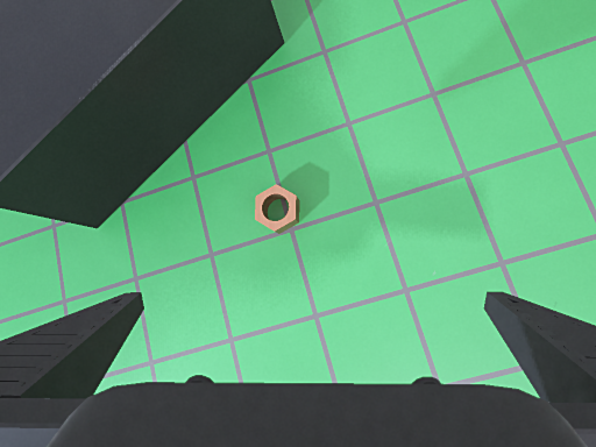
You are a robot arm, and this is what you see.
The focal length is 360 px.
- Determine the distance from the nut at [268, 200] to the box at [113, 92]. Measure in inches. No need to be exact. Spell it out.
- Three inches.
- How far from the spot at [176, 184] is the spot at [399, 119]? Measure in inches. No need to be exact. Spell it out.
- Five inches.
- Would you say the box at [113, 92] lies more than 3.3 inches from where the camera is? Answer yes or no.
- Yes.
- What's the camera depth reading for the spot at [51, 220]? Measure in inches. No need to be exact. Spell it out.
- Eight inches.
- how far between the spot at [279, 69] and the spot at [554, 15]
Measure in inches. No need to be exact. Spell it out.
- Five inches.
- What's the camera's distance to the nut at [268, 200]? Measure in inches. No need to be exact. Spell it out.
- Seven inches.
